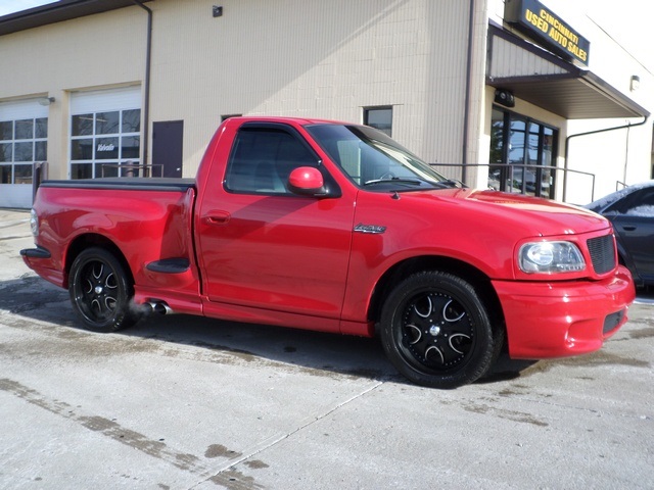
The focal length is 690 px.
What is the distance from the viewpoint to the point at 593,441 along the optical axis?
3.60 m

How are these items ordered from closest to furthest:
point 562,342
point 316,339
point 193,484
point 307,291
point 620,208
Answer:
point 193,484 → point 562,342 → point 307,291 → point 316,339 → point 620,208

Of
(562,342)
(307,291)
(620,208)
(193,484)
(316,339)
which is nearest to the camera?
(193,484)

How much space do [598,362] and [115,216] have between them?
4037 mm

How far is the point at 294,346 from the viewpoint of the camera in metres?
5.62

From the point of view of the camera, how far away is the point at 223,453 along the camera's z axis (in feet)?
11.4

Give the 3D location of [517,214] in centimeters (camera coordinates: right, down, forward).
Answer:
(117, -19, 425)

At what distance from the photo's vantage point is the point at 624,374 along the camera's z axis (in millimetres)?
4875

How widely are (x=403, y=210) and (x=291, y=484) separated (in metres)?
1.99

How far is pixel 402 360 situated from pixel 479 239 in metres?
0.95

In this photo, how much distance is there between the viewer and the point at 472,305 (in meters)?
4.23

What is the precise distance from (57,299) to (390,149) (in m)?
4.39

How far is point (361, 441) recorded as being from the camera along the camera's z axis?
3.62 meters

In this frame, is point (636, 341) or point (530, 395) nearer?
point (530, 395)

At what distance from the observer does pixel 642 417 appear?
398cm

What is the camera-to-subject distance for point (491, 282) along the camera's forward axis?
420 cm

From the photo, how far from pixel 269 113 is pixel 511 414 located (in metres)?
12.4

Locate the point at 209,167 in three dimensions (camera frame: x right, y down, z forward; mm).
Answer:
(-912, -601, 5379)

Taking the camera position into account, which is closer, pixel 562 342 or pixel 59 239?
pixel 562 342

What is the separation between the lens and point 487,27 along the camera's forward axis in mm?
12484

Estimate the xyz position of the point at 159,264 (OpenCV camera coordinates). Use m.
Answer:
(-1.35, 0.16, 5.59)

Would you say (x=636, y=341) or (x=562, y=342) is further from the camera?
(x=636, y=341)

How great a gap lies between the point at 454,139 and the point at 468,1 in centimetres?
250
